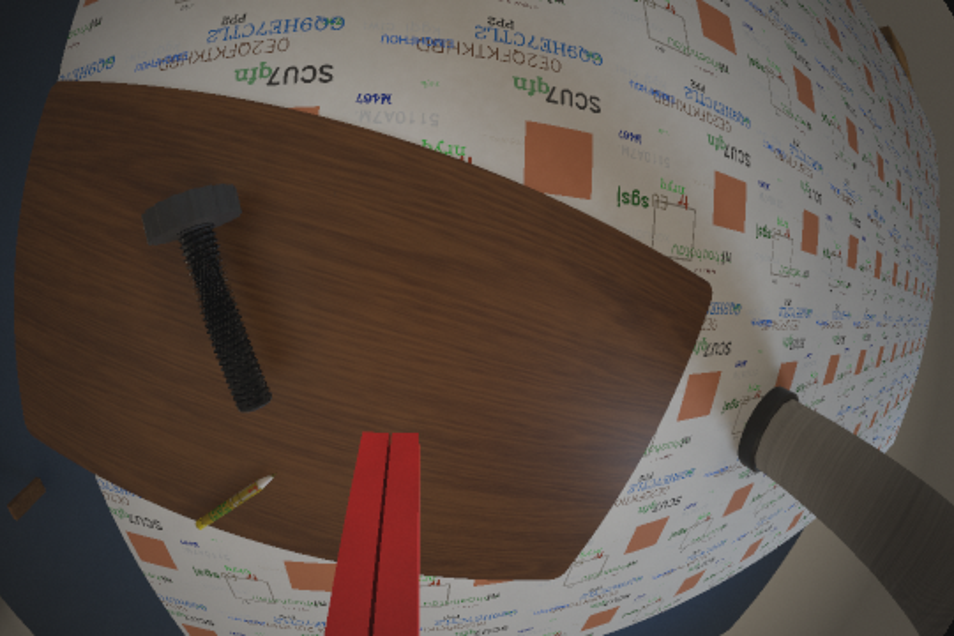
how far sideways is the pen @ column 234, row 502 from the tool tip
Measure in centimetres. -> Left 11.5 centimetres
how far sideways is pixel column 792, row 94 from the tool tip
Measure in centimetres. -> Right 35.6 centimetres
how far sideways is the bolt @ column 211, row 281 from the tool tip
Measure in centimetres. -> Left 8.5 centimetres
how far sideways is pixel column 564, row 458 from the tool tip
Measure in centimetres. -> Right 10.5 centimetres
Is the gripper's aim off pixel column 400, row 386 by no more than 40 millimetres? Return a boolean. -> True
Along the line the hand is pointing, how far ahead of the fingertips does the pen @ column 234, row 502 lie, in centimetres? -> 5.8 centimetres
